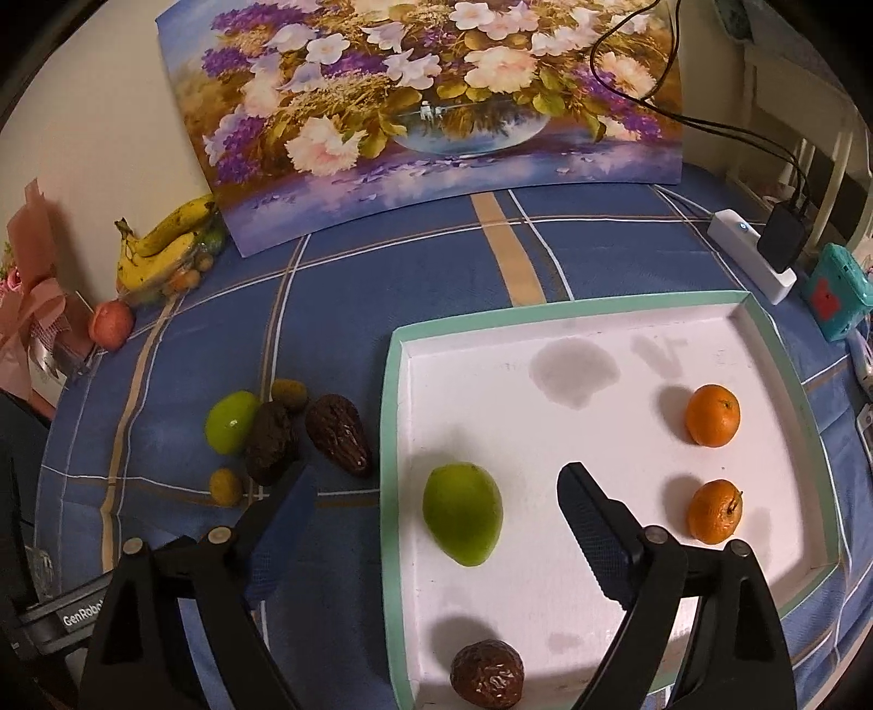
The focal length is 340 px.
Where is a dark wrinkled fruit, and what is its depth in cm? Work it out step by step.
Position in the image: (334, 427)
Edges: (322, 396), (353, 474)
Size in pixels = √((353 - 322)² + (474 - 396)²) = 84 px
Actual size ≈ 5.0 cm
Distance = focal length × actual size / size in pixels = 340 × 5.0 / 84 = 20.2 cm
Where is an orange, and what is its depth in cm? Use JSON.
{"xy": [713, 408], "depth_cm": 14.1}
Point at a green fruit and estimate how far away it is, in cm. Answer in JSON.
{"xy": [462, 506], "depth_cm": 14.3}
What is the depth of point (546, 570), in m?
0.147
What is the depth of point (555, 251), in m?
0.257
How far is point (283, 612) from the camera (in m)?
0.154
